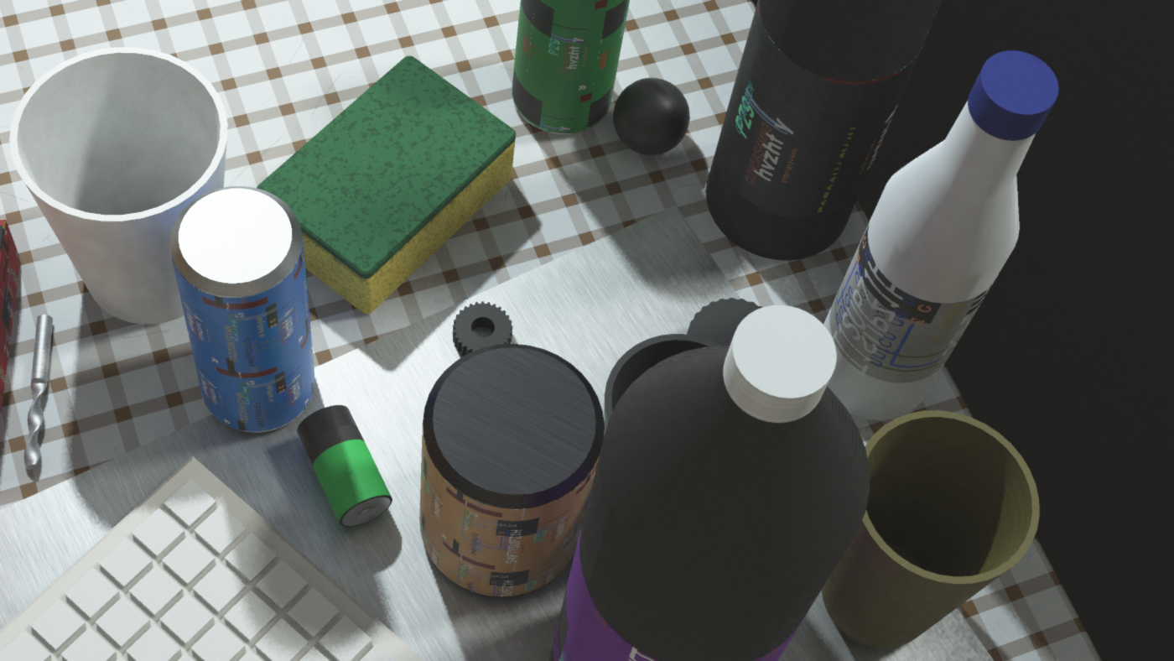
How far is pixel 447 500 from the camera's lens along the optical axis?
69.5 cm

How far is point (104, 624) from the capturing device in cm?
72.8

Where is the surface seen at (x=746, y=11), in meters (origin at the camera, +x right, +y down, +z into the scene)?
(0.089, -0.177, 0.949)

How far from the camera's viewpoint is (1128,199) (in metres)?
1.102

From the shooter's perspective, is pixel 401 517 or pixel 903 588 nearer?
pixel 903 588

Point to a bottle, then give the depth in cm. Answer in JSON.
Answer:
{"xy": [937, 244], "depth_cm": 70.4}

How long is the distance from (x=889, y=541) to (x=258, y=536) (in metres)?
0.289

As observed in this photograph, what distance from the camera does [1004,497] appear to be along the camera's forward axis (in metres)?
0.715

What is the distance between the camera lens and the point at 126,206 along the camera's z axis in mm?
835

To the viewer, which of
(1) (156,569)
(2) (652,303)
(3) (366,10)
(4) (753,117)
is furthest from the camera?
(3) (366,10)

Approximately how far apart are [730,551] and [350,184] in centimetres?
36.3

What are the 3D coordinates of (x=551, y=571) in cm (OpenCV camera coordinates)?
(-1.6, 10.7, 75.8)

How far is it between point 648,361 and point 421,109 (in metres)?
0.197

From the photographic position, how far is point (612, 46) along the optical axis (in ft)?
2.762

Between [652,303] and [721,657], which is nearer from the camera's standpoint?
[721,657]

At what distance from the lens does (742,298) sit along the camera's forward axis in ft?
2.817

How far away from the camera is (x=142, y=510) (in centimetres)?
75.8

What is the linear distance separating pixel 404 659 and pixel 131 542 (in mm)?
131
